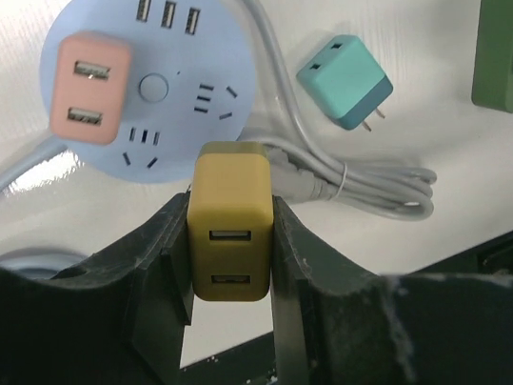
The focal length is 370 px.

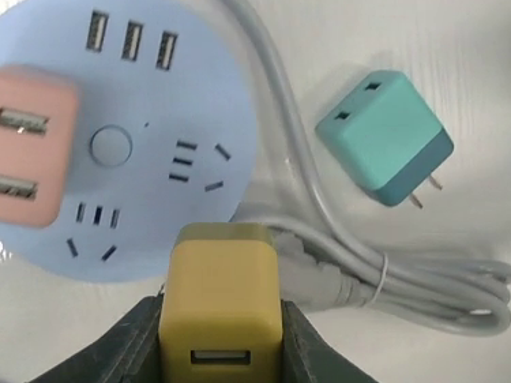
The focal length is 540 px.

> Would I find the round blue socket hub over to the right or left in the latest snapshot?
Left
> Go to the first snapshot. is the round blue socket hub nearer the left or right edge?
Left
